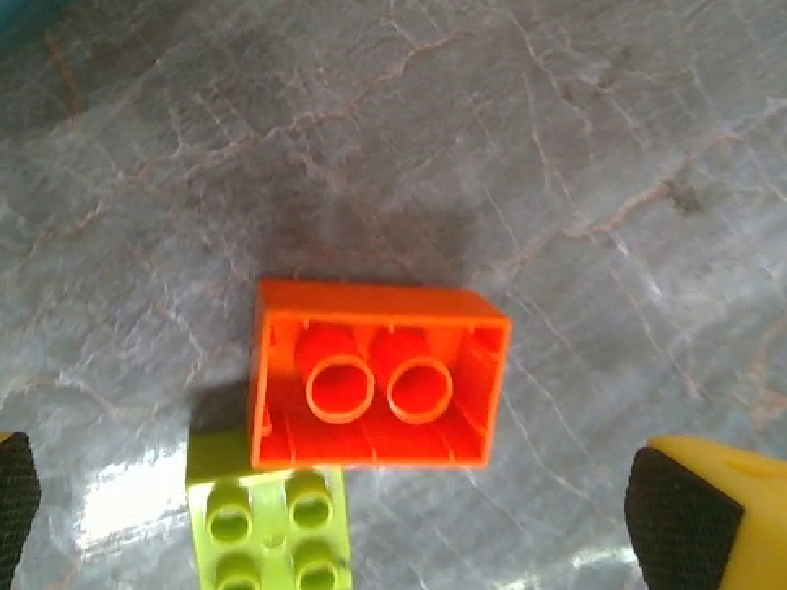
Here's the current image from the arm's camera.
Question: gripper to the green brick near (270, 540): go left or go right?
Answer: left

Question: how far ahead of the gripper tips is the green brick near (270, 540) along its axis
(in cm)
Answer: 1.9 cm

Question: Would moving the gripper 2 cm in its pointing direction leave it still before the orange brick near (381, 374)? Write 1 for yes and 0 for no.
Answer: 1

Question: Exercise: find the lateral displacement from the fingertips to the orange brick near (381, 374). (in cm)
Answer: 1.0 cm to the right

